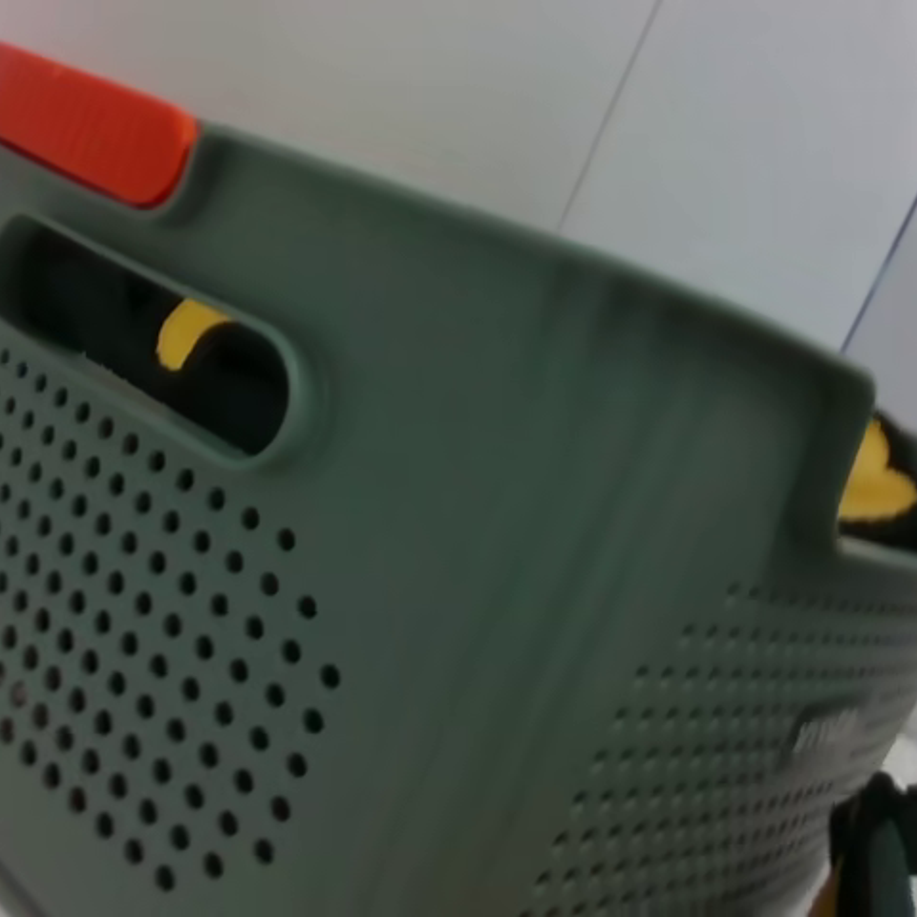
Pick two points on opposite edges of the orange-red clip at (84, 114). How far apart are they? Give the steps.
True span ~ 2.5 cm
Edge pixels: (61, 172), (100, 76)
Span in the image = sqrt((100 - 61)**2 + (172 - 76)**2) = 104 px
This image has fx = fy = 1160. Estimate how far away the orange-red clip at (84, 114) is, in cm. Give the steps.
Distance = focal length * true span / span in the image = 1160 * 2.5 / 104 = 27.9 cm
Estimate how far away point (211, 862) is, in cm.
27.5
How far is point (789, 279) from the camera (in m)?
0.764
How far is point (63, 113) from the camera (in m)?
0.295
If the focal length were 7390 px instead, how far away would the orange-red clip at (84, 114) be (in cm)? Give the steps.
Distance = focal length * true span / span in the image = 7390 * 2.5 / 104 = 177.6 cm
